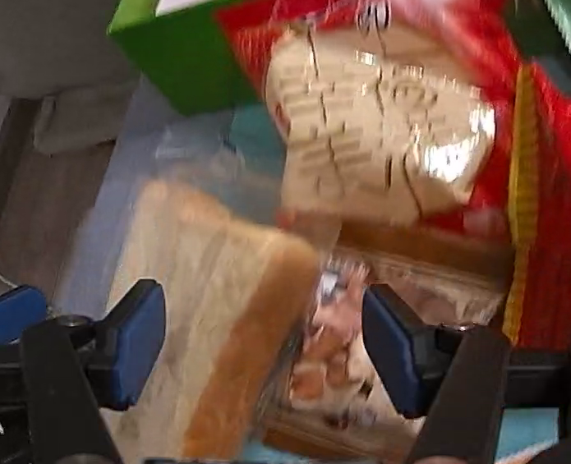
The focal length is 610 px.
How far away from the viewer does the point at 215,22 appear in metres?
0.25

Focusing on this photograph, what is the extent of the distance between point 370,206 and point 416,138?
2.6cm

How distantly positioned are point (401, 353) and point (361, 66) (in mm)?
128

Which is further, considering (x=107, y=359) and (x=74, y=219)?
(x=74, y=219)

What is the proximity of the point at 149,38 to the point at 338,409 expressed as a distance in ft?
0.59

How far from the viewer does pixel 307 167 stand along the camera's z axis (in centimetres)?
19.7

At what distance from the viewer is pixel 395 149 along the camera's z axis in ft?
0.62

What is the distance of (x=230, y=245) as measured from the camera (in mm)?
190

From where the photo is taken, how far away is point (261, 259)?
18.1cm

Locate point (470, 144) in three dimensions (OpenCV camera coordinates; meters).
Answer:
(0.059, -0.027, 0.186)

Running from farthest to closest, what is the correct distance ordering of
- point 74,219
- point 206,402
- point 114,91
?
point 74,219 > point 114,91 > point 206,402

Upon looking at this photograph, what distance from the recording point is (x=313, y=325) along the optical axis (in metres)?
0.20

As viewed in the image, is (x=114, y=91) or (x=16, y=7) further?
(x=114, y=91)

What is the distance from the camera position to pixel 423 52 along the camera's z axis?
0.20 m

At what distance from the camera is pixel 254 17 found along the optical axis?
0.789ft

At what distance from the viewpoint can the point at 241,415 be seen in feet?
0.64

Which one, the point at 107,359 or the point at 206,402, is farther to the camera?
the point at 206,402

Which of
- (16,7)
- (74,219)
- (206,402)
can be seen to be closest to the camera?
(206,402)

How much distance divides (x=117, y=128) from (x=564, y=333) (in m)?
0.86

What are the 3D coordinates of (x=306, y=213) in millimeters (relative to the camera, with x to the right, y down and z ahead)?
(7, -6, 201)

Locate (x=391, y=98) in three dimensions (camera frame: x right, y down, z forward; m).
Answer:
(0.035, -0.044, 0.196)

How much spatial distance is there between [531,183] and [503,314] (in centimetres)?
4.2

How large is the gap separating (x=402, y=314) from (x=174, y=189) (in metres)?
0.12
